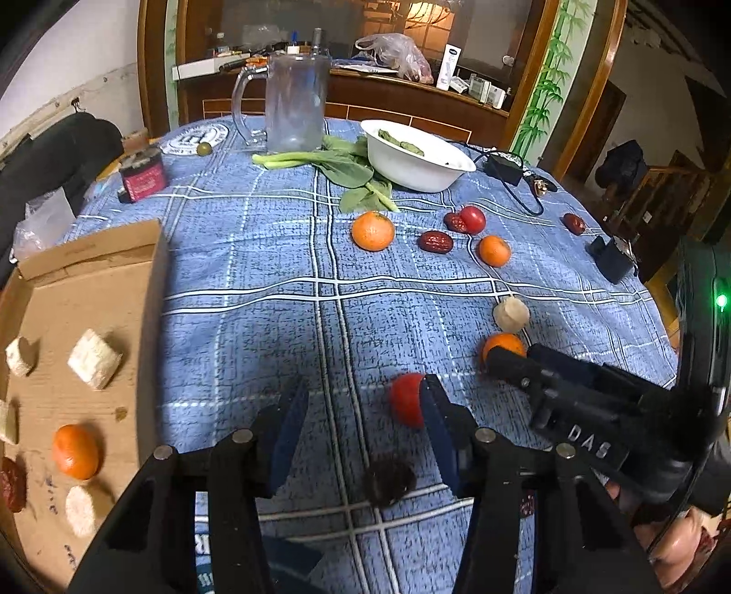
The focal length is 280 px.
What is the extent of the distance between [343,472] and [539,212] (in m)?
0.447

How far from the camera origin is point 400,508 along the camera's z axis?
123 millimetres

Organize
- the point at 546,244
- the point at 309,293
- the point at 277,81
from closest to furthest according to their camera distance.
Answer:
the point at 309,293
the point at 277,81
the point at 546,244

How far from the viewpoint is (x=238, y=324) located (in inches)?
6.89

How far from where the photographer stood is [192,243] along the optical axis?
212mm

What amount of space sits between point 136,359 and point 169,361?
0.037 meters

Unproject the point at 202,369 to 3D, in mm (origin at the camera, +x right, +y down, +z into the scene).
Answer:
(-101, 39, 151)

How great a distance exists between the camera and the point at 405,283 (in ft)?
0.731

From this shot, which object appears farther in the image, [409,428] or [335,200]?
[335,200]

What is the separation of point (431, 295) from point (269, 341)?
126 millimetres

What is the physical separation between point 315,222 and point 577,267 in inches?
13.41

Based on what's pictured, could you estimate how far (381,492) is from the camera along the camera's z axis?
116 millimetres

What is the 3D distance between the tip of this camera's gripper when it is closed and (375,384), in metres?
0.040

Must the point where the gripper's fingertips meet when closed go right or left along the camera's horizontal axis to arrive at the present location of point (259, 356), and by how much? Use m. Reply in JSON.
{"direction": "left", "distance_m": 0.065}

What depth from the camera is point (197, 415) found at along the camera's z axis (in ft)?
0.441

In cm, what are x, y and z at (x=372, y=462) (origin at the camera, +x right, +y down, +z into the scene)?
(0.4, 8.5, 13.8)

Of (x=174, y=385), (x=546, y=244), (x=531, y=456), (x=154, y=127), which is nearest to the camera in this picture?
(x=531, y=456)

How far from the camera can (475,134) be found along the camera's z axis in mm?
736

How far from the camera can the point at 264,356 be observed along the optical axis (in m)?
0.166

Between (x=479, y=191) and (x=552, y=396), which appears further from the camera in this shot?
(x=479, y=191)

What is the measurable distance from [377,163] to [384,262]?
14.4 centimetres

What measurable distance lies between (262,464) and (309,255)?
0.179 m

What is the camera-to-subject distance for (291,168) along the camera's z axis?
0.313m

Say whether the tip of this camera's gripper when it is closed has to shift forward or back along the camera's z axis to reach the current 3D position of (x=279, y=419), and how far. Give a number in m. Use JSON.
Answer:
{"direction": "back", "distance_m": 0.044}

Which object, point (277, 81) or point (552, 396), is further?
point (277, 81)

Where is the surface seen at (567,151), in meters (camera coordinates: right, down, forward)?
(0.730, -0.560, 0.694)

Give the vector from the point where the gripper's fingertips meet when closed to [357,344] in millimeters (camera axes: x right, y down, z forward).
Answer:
(-4, -11, 52)
